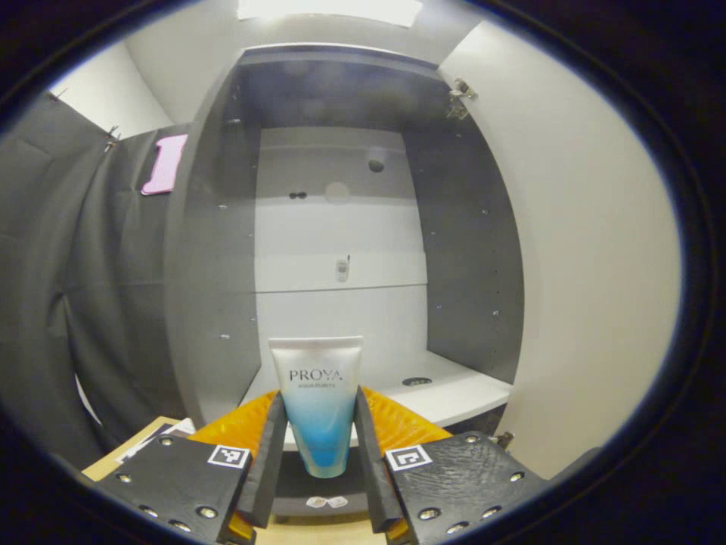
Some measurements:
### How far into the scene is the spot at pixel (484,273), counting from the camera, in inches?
12.7 in

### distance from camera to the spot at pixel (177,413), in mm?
483 mm

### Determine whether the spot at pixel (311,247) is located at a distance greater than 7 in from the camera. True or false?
true

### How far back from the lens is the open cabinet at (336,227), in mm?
434 mm

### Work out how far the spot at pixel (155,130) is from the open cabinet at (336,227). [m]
0.988 m

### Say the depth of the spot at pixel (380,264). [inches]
17.8 in

